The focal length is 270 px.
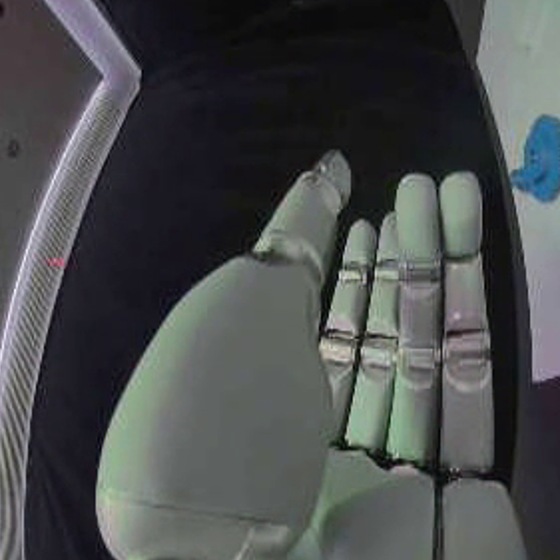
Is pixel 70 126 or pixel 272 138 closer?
pixel 272 138

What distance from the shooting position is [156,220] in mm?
1034

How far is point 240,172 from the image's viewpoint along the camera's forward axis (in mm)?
921

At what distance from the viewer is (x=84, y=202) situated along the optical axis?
4.528ft

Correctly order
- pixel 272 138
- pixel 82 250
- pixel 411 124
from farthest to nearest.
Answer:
pixel 82 250
pixel 272 138
pixel 411 124

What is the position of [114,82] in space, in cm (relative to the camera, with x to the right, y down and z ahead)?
(-115.5, -110.4, 149.1)

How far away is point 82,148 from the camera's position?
4.454 feet

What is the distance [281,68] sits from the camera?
103.3 centimetres

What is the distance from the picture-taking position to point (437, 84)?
0.731 metres

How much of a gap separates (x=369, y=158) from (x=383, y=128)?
0.365 ft

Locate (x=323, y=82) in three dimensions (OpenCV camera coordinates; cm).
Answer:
(16.2, -60.3, 91.5)

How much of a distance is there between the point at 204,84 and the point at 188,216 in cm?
67.7

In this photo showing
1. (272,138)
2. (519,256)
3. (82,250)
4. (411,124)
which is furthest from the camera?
(82,250)

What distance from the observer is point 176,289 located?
0.880 m

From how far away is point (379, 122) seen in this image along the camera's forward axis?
2.523 ft

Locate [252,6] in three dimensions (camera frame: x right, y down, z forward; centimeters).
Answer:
(-16.0, -118.9, 118.1)

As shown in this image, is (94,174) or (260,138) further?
(94,174)

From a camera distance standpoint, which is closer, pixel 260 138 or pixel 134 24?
pixel 260 138

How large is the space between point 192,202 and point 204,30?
1.080m

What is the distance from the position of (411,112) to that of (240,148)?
0.612 meters

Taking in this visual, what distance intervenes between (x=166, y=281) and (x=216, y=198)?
297mm

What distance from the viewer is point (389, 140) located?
0.736m

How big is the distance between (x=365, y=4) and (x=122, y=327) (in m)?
1.534
